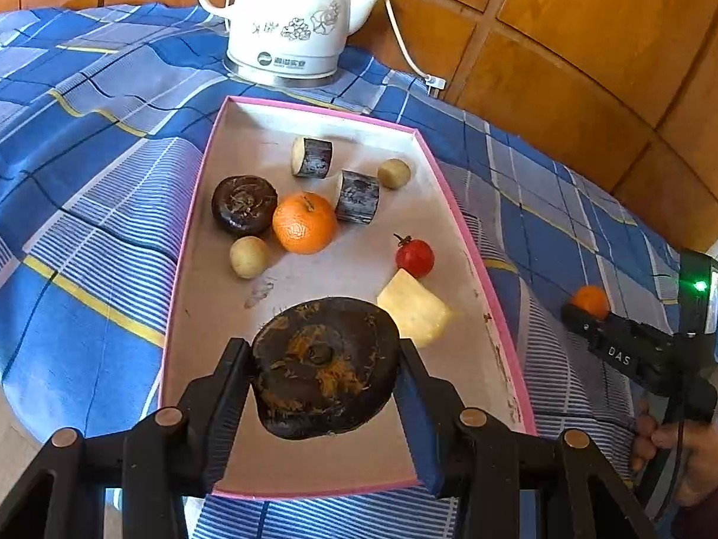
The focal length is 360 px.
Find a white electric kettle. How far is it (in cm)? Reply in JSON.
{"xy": [290, 14], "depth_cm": 34.1}
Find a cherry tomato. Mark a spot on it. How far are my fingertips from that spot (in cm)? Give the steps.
Where the fingertips would meet: at (317, 345), depth ~ 13.1 cm
Cherry tomato: at (415, 256), depth ~ 23.1 cm
Forward = object depth - fingertip depth = 23.1 - 13.1 = 10.0 cm
Right of the fingertips ~ 6.4 cm
Down from the fingertips ~ -3.1 cm
Total distance = sqrt(forward**2 + right**2 + down**2) = sqrt(10.0**2 + 6.4**2 + (-3.1)**2) = 12.3 cm
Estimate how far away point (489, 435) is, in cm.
6.7
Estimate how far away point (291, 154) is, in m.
0.293
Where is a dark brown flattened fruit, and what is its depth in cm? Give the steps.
Location: (325, 367)
Edges: (255, 377), (399, 355)
Size in the image = sqrt((399 - 255)**2 + (377 - 355)**2) = 146 px
Physical size ~ 4.4 cm
Distance from the camera = focal length * physical size / size in the image = 360 * 4.4 / 146 = 10.8 cm
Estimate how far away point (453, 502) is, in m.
0.149
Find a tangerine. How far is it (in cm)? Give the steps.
Location: (304, 222)
Edges: (274, 213), (336, 234)
Size in the image = sqrt((336 - 274)**2 + (234 - 213)**2) = 65 px
Physical size ~ 4.0 cm
Distance from the camera = focal length * physical size / size in the image = 360 * 4.0 / 65 = 22.2 cm
